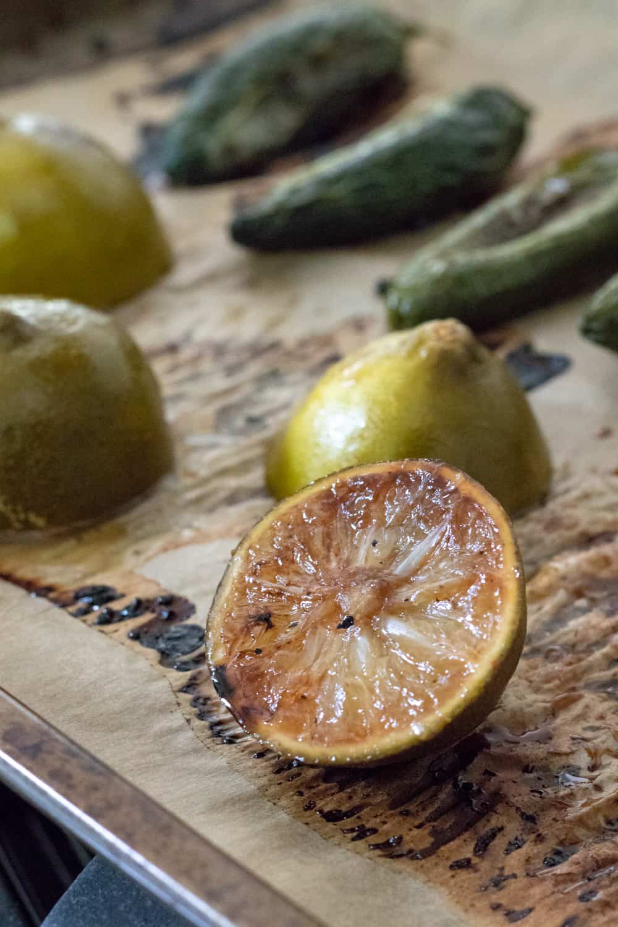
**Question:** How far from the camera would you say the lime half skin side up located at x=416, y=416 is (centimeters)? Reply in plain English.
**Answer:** I'd estimate 26.9 cm.

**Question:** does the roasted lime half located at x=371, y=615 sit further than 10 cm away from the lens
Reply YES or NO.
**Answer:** YES.

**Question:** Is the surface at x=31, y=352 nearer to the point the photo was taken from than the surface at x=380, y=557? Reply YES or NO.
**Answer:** NO.

